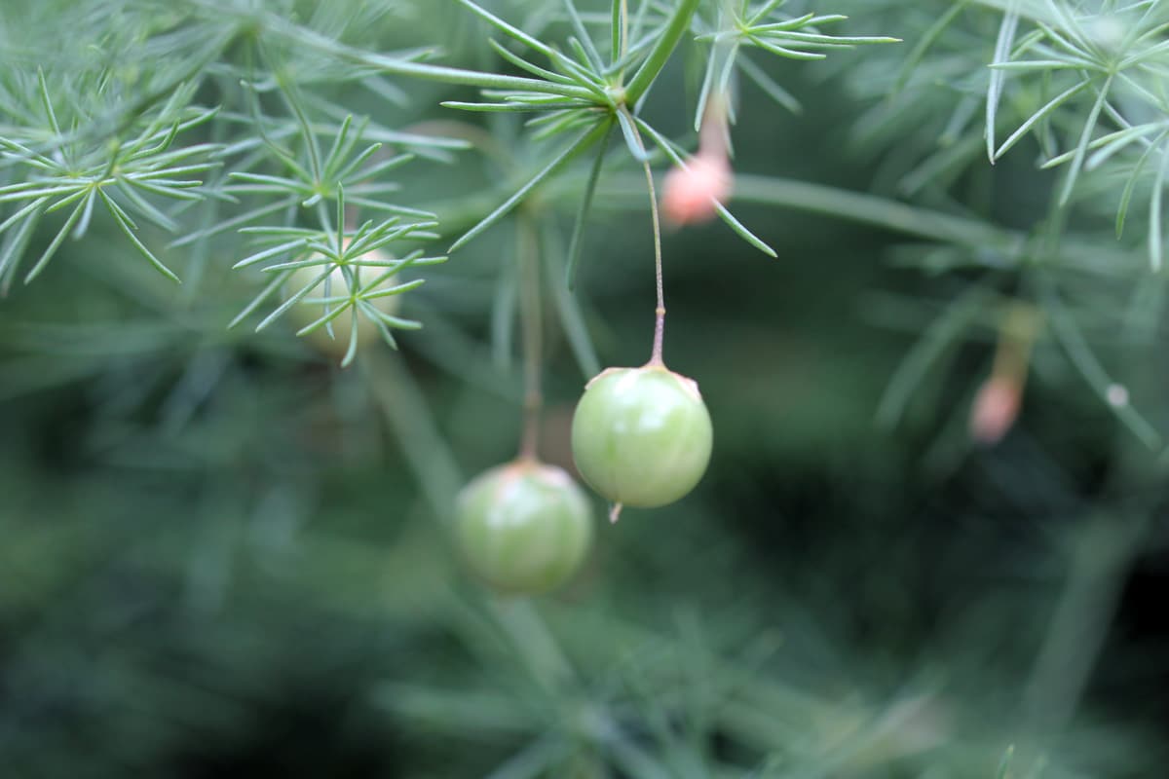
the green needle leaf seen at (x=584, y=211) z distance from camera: 8.3 cm
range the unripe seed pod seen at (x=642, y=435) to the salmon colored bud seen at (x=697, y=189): 2.3 cm
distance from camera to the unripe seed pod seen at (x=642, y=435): 8.4 cm
